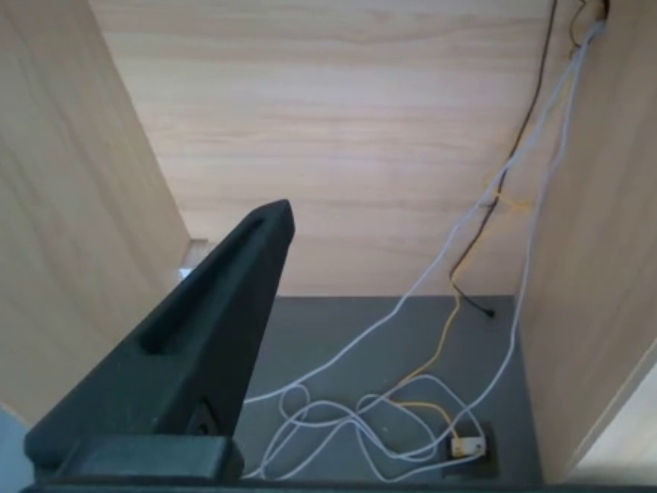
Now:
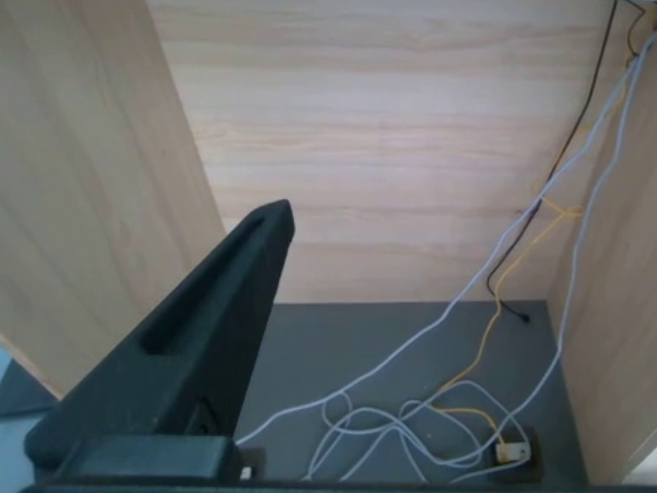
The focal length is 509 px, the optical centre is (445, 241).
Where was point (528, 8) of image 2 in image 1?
[469, 0]
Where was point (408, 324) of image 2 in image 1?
[365, 318]
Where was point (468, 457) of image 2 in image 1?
[422, 451]
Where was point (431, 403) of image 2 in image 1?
[388, 397]
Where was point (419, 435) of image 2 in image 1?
[374, 428]
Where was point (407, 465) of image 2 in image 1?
[361, 458]
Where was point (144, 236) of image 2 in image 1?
[80, 225]
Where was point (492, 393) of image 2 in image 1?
[451, 387]
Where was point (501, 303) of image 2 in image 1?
[463, 298]
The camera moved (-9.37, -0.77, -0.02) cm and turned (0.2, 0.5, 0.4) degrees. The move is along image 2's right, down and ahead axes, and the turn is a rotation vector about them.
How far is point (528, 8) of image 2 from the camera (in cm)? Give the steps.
Same point in image 1: (469, 0)
Lens distortion: small
Without the rotation = (469, 0) rotated by (-0.2, -0.5, -0.4) degrees = (463, 2)
Parallax in x = 463 - 528 = -65 px
Pixels from centre = 463 - 445 = 18 px
Depth = (focal length * move right - pixels from centre * move ahead) / parallax = (509 * (-9.37) - 18 * (-0.02)) / (-65) = (-4769.33 - (-0.36)) / (-65) = -4768.97 / (-65) = 73.4 cm
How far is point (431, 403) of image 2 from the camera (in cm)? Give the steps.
Same point in image 1: (388, 397)
Lens distortion: small
Without the rotation = (388, 397) rotated by (-0.2, -0.5, -0.4) degrees = (385, 400)
Parallax in x = 385 - 431 = -46 px
Pixels from centre = 385 - 445 = -60 px
Depth = (focal length * move right - pixels from centre * move ahead) / parallax = (509 * (-9.37) - (-60) * (-0.02)) / (-46) = (-4769.33 - 1.2) / (-46) = -4770.53 / (-46) = 103.7 cm
